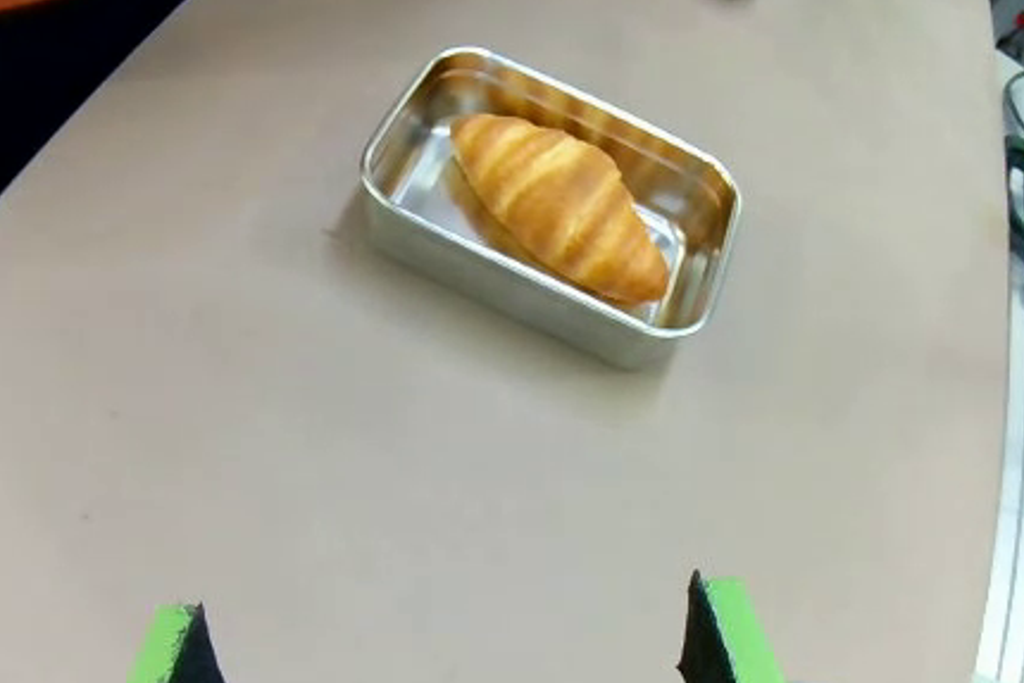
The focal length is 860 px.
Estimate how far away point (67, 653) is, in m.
0.332
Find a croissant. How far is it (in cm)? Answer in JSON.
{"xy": [551, 186], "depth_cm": 43.1}
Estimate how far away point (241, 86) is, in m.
0.476
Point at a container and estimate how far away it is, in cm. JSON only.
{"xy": [698, 210], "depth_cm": 47.2}
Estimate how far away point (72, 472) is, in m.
0.366
